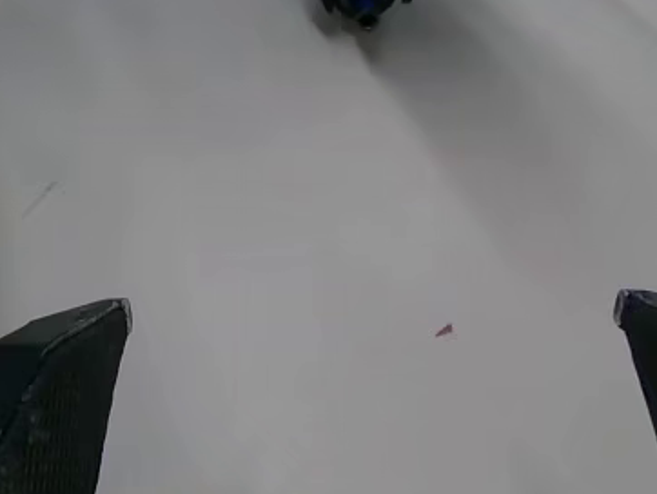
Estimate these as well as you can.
The distance between the lens and pixel [258, 53] is 13 inches.
Of pixel [15, 484] and pixel [518, 77], the camera is farther from pixel [518, 77].
Between pixel [403, 126] and pixel [608, 35], the one that comes first in depth is pixel [403, 126].
The direct distance between pixel [608, 35] and pixel [645, 324] works out to 11 inches.
Pixel [251, 59] is farther from the camera than pixel [645, 324] by 9 inches.
